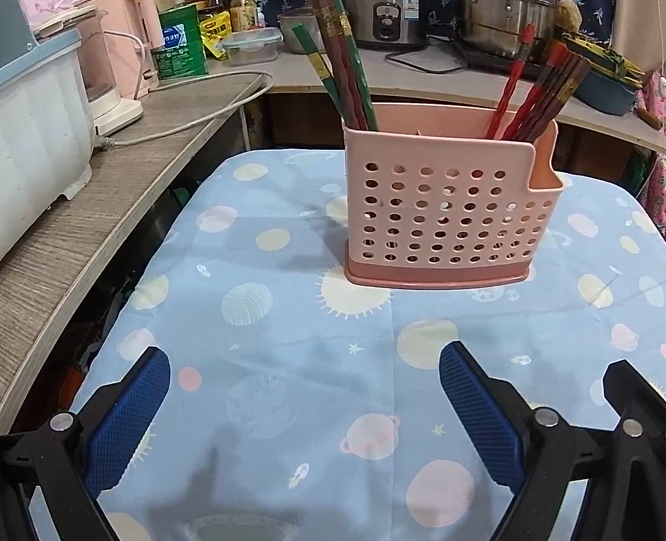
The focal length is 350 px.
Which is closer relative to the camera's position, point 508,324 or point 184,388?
point 184,388

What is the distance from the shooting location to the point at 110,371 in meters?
0.248

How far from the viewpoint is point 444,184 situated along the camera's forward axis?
0.233 m

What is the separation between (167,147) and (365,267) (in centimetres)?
29.2

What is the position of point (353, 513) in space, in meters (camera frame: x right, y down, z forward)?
(0.017, 0.157, 0.185)

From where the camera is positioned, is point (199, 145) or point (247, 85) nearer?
point (199, 145)

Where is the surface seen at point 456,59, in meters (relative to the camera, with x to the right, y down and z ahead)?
(0.341, -0.546, 0.761)

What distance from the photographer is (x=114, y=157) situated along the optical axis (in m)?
0.381

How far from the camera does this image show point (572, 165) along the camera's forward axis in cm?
72.6

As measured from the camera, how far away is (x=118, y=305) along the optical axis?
1.494ft

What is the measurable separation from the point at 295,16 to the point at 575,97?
73.9cm

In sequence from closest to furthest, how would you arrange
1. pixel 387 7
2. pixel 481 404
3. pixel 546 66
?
pixel 481 404 → pixel 546 66 → pixel 387 7

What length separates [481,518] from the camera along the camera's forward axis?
0.570ft

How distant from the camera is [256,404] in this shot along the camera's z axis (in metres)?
0.238

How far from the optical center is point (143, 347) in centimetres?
26.6

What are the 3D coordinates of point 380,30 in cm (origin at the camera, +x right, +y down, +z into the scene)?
(13.7, -60.7, 73.6)

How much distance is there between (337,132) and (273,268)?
0.564m

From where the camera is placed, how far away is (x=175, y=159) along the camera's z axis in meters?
0.364

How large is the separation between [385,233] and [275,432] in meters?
0.171

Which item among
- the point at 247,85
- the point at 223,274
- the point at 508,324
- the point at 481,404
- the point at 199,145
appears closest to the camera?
the point at 481,404

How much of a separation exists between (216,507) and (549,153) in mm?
379

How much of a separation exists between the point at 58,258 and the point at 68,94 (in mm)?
173

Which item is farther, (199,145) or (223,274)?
(199,145)
